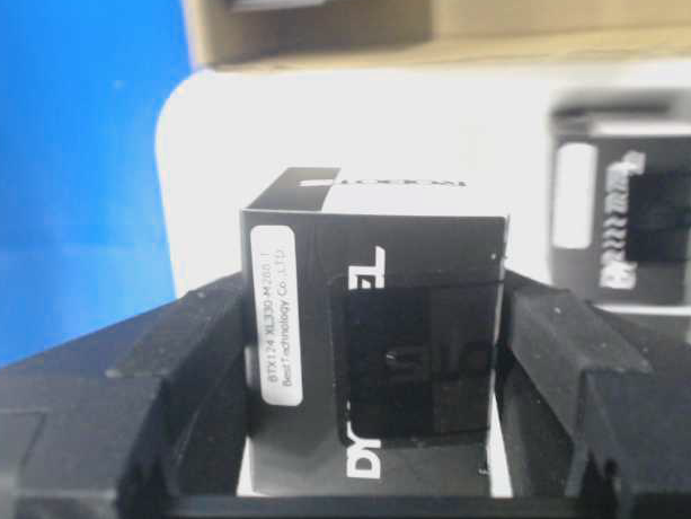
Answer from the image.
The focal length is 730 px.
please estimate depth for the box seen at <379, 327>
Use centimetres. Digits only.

13.2

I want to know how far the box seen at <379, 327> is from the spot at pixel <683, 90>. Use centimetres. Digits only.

16.5

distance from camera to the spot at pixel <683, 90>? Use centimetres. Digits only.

24.0

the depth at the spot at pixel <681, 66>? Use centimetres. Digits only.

23.6

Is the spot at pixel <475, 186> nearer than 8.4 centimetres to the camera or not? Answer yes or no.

no

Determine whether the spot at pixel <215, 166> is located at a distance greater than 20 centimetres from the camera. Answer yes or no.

yes

